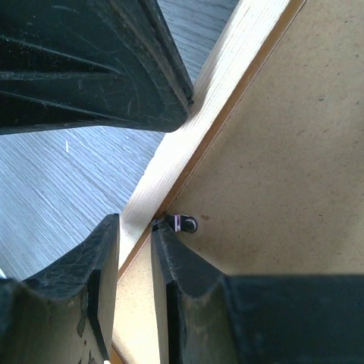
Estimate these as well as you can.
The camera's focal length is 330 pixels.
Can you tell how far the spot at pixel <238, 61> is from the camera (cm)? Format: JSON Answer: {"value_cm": 10.9}
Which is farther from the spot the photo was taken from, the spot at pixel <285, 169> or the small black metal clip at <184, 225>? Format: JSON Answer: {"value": "small black metal clip at <184, 225>"}
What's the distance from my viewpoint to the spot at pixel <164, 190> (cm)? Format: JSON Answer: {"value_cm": 14.0}
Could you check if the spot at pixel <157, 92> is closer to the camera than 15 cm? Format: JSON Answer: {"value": true}
